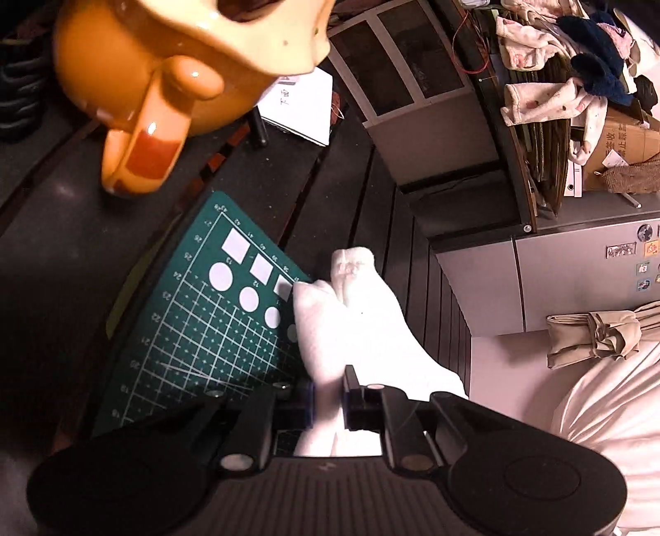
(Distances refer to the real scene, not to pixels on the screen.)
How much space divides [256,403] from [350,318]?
95 mm

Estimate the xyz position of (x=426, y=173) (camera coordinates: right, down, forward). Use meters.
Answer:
(0.493, -0.632, 1.381)

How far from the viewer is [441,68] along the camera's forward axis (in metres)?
0.818

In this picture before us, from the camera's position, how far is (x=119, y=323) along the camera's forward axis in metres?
0.094

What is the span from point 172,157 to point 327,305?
0.104 metres

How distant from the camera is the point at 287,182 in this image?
184mm

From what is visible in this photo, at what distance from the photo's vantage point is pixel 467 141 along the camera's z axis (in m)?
1.163

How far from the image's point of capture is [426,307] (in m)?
0.385

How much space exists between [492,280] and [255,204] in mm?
1108

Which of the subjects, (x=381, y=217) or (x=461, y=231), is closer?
(x=381, y=217)

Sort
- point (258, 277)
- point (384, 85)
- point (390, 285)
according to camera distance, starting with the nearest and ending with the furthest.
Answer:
1. point (258, 277)
2. point (390, 285)
3. point (384, 85)

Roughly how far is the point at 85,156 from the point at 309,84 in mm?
174

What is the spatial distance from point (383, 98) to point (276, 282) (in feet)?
3.816

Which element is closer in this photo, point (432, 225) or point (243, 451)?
point (243, 451)

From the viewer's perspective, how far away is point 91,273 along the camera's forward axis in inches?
3.39

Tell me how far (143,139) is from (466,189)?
147.2 centimetres

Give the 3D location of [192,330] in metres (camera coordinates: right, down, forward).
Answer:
(-0.057, 0.012, 0.119)

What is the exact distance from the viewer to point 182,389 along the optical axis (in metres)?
0.111

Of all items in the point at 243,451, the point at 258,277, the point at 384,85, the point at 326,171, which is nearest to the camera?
the point at 243,451

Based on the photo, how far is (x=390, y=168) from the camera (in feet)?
4.675

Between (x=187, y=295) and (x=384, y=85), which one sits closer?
(x=187, y=295)

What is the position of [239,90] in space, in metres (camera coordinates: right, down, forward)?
(-0.027, -0.065, 0.076)

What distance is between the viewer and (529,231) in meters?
0.861
